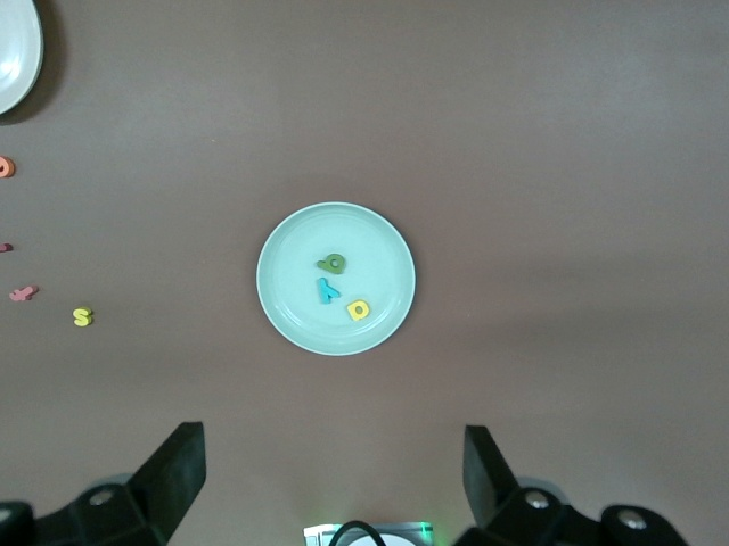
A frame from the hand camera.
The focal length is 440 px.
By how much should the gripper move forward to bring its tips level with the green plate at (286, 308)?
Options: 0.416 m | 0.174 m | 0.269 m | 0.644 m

0.416 m

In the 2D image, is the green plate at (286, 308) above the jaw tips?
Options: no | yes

yes

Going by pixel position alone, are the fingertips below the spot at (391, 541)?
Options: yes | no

no

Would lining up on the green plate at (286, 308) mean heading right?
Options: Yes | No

No

